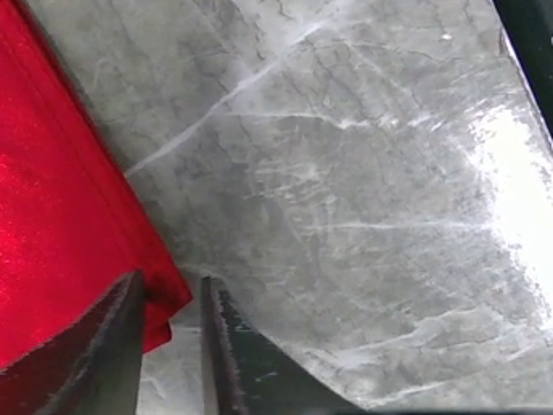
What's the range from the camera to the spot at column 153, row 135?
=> 15.5 cm
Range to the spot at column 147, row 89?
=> 15.4 cm
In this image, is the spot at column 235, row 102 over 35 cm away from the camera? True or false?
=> False
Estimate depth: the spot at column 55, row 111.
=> 15.5 cm
